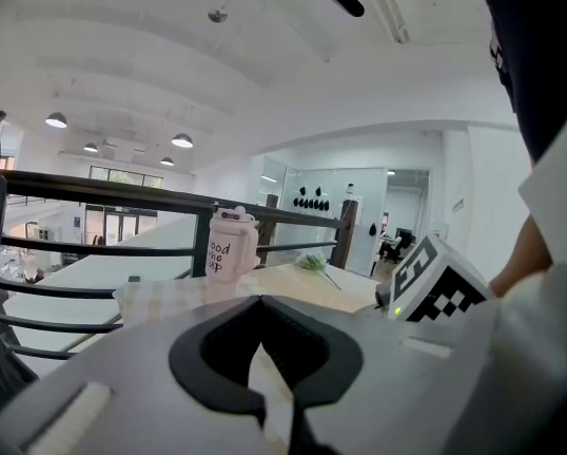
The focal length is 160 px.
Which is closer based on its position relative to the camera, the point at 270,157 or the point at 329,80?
the point at 329,80

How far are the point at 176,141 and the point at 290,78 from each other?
2968 millimetres

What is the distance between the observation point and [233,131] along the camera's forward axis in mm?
3795

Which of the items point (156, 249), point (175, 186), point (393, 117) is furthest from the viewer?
point (175, 186)

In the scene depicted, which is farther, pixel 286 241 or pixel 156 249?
pixel 286 241

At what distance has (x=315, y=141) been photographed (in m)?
2.39

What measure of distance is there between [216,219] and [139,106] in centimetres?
598.4

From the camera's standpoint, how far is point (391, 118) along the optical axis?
4.762ft

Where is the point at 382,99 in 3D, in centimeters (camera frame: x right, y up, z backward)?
(125.9, 152.0, -147.9)

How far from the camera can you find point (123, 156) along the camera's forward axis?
3917 mm

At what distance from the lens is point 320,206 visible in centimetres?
436.2

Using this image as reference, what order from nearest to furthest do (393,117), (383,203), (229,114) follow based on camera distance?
(393,117) → (383,203) → (229,114)

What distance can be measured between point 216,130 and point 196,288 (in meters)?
5.78

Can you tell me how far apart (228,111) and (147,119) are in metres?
2.94

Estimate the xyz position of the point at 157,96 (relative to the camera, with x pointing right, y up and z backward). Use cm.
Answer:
(-327.0, 352.9, -265.0)

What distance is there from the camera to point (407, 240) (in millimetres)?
4874

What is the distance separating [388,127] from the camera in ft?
5.13

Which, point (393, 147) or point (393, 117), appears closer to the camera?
point (393, 117)

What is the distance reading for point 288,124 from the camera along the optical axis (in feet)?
8.24

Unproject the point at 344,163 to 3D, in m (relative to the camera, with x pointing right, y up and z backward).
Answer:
(1.593, 1.634, -3.850)

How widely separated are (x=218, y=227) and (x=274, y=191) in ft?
15.16

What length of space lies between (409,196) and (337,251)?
6.40 m

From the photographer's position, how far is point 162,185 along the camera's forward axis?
18.011 feet
